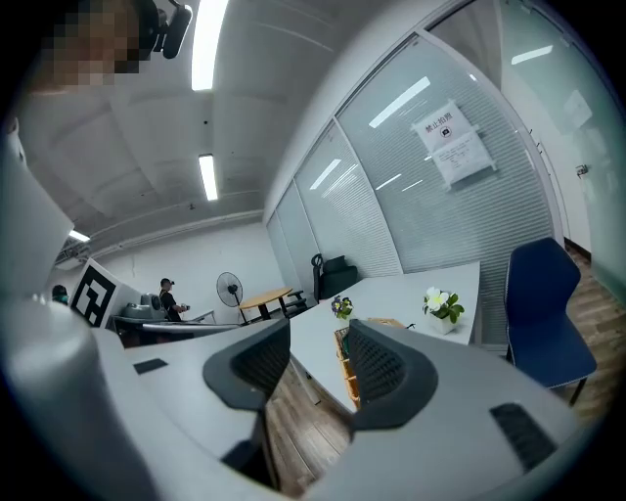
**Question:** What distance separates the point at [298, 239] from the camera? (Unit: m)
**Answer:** 2.47

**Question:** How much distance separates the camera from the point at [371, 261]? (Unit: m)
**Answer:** 1.35

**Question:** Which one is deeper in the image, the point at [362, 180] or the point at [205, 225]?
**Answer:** point at [205, 225]

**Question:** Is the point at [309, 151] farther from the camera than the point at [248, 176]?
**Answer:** no

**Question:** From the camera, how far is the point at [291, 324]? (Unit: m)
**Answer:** 0.92

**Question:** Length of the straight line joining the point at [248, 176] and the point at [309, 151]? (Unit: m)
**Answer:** 2.29

